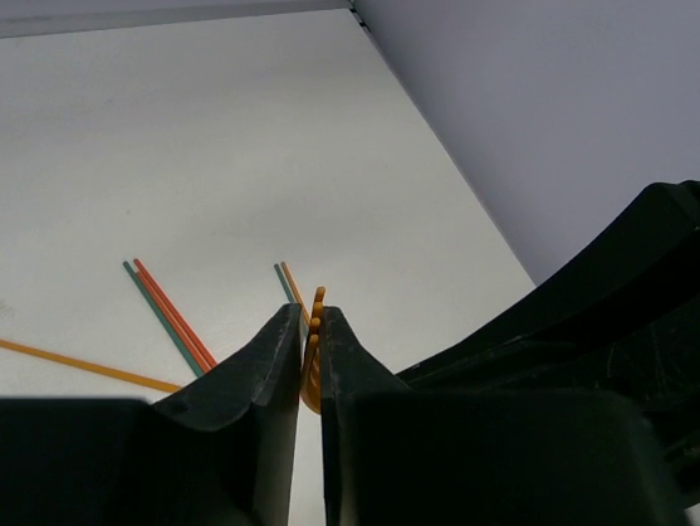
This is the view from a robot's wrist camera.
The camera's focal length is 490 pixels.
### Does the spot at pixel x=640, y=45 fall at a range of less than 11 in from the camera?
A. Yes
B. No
B

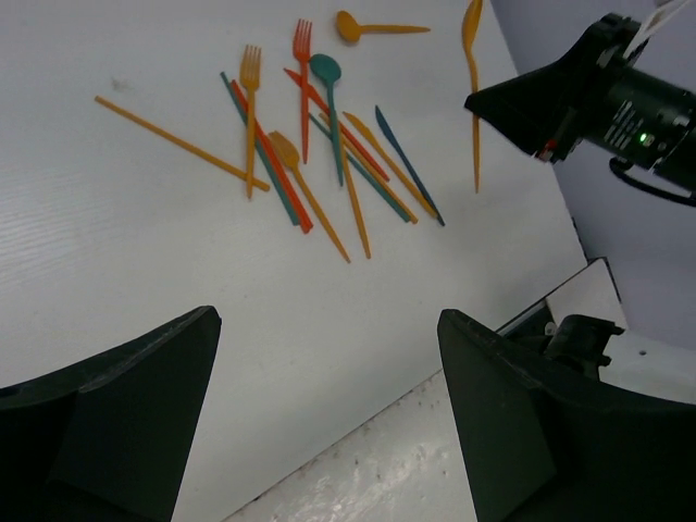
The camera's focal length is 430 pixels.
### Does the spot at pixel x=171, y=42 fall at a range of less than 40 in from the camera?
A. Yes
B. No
A

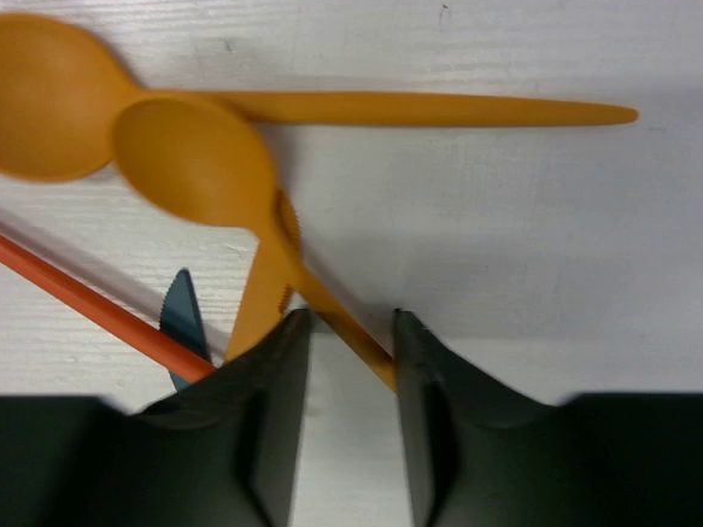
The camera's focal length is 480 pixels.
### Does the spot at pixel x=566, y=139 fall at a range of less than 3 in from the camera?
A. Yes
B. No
B

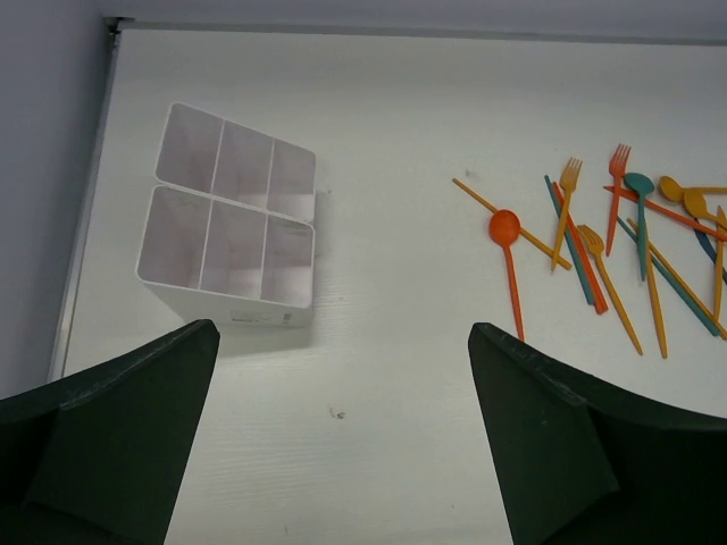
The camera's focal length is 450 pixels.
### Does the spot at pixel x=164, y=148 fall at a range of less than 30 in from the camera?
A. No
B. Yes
B

